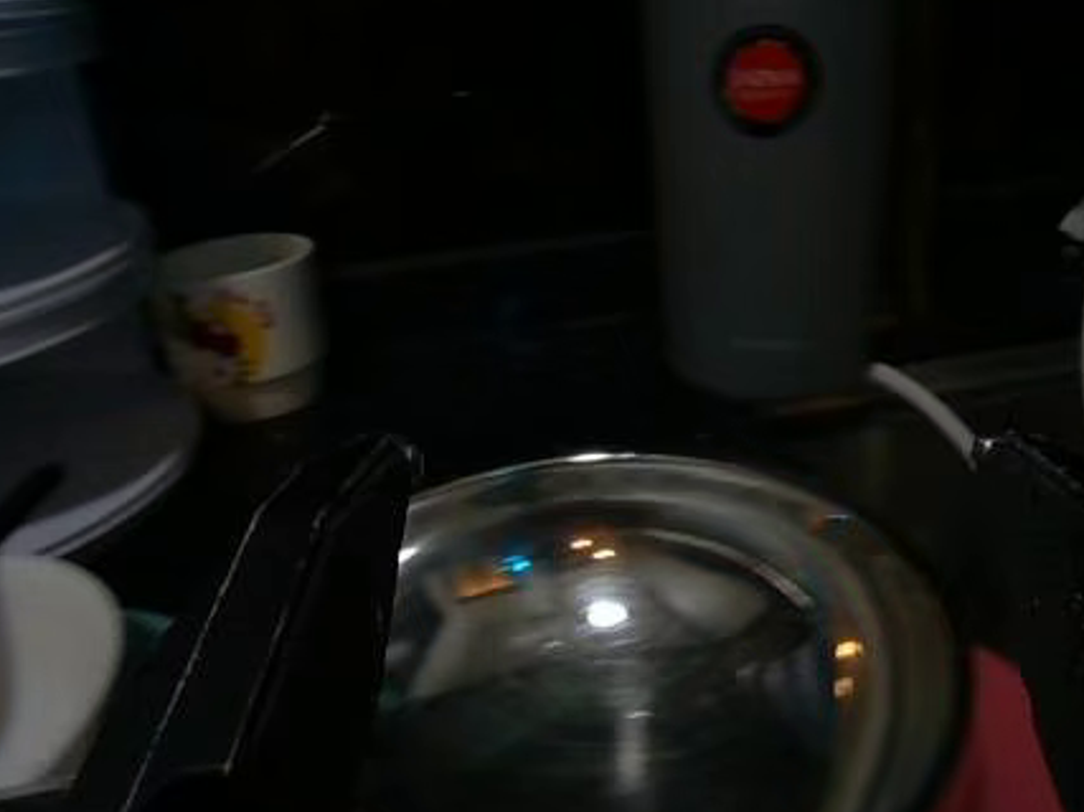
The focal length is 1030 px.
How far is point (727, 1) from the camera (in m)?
0.44
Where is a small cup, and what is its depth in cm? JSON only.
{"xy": [239, 308], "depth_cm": 49.5}
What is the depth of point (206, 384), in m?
0.51
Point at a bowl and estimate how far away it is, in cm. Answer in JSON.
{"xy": [674, 701], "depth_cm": 25.3}
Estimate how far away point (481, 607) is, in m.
0.27
